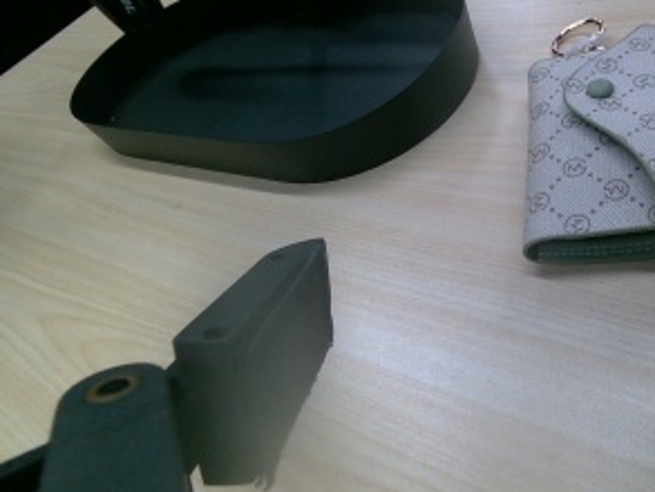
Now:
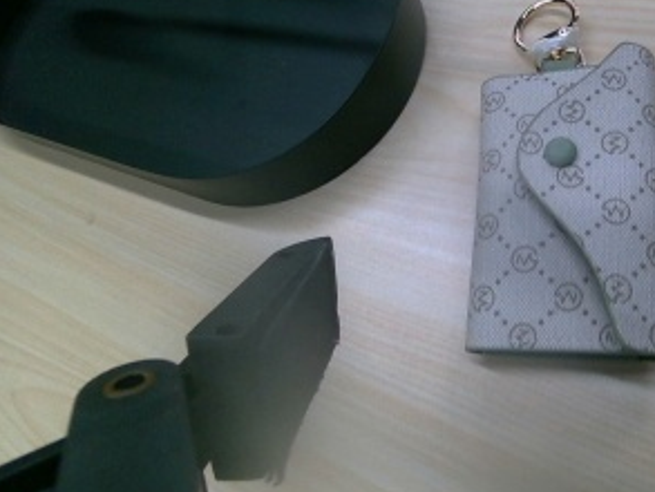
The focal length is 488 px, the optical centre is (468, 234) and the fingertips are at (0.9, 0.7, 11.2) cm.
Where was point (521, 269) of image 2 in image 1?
[573, 174]
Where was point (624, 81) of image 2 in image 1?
[648, 46]
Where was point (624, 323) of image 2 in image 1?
out of view
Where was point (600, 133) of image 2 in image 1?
[631, 76]
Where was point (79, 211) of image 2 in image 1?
[168, 201]
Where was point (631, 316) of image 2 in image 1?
out of view
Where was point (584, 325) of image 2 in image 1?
[633, 208]
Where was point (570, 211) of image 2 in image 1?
[612, 122]
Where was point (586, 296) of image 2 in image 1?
[633, 186]
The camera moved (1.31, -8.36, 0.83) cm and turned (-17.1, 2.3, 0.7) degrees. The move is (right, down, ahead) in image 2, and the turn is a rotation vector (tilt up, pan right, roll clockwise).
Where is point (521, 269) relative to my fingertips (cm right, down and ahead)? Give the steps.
In image 1: (573, 174)
Lens distortion: small
Without the rotation = (573, 174) rotated by (17.1, -2.3, -0.7) degrees = (559, 15)
Disparity in y = 15 − 269 = -254 px
Pixels from centre = 15 − 234 = -219 px
Depth = (focal length × move down − pixels from centre × move ahead) ÷ disparity = (488 × (-8.36) − (-219) × 0.83) ÷ (-254) = (-4079.68 − (-181.77)) ÷ (-254) = -3897.91 ÷ (-254) = 15.3 cm
Right of the camera = (x − centre x) × depth ÷ focal length = (521 − 468) × 15.3 ÷ 488 = 1.7 cm
Down from the camera = (y − centre y) × depth ÷ focal length = (269 − 234) × 15.3 ÷ 488 = 1.1 cm
From the fingertips = (right, down, depth) − fingertips = (1.7, 1.1, 15.3) − (0.9, 0.7, 11.2) = (0.8, 0.4, 4.1) cm
Is that point where the fingertips would close? no
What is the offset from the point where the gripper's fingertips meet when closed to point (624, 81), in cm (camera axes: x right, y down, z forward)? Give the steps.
In image 1: (648, 46)
Lens distortion: small
Without the rotation = (648, 46) rotated by (17.1, -2.3, -0.7) degrees = (653, -147)
Disparity in y = -147 − 81 = -228 px
Pixels from centre = -147 − 234 = -381 px
Depth = (focal length × move down − pixels from centre × move ahead) ÷ disparity = (488 × (-8.36) − (-381) × 0.83) ÷ (-228) = (-4079.68 − (-316.23)) ÷ (-228) = -3763.45 ÷ (-228) = 16.5 cm
Right of the camera = (x − centre x) × depth ÷ focal length = (624 − 468) × 16.5 ÷ 488 = 5.3 cm
Down from the camera = (y − centre y) × depth ÷ focal length = (81 − 234) × 16.5 ÷ 488 = -5.2 cm
From the fingertips = (right, down, depth) − fingertips = (5.3, -5.2, 16.5) − (0.9, 0.7, 11.2) = (4.4, -5.9, 5.3) cm
Is that point where the fingertips would close? no
